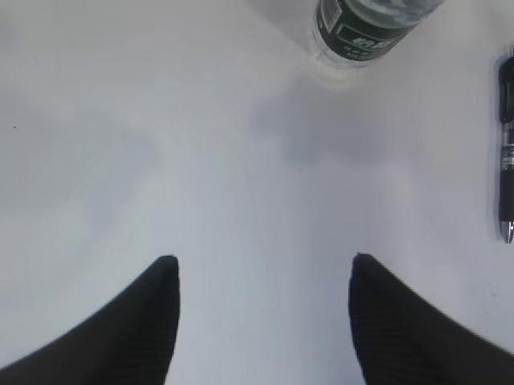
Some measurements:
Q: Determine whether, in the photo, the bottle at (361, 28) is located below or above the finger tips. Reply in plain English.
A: The bottle at (361, 28) appears above the finger tips in the photo.
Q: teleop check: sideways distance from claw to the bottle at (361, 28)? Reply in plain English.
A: Relative to the jaws, the side-to-side position of the bottle at (361, 28) is 52 mm to the right.
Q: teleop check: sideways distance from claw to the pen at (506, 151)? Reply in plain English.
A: Relative to the jaws, the side-to-side position of the pen at (506, 151) is 174 mm to the right.
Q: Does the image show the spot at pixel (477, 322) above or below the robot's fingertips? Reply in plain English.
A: In the image, the spot at pixel (477, 322) is below the robot's fingertips.
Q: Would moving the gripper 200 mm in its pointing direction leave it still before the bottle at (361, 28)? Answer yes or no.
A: no
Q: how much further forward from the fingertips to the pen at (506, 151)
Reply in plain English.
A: The pen at (506, 151) lies ahead of the gripper tips, along the gripper axis, by 172 mm.
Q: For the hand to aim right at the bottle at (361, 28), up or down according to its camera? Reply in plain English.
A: In the wrist camera frame, the gripper points at the bottle at (361, 28) by going up.
